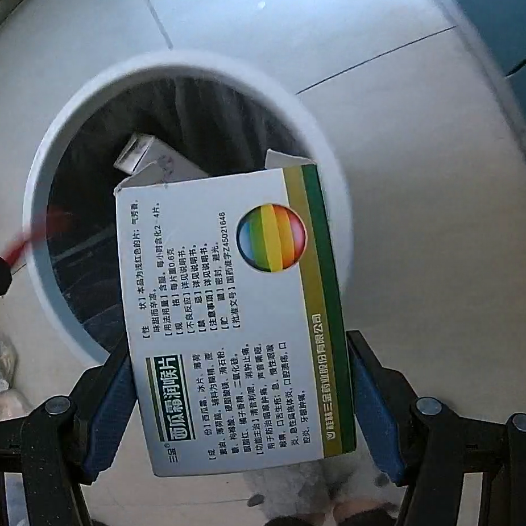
Edge to edge, how wide is the medicine box? About 5.8 centimeters
depth from camera for the blurred red scrap About 24.4 centimeters
So how far away from us is the medicine box in this picture? About 9.2 centimeters
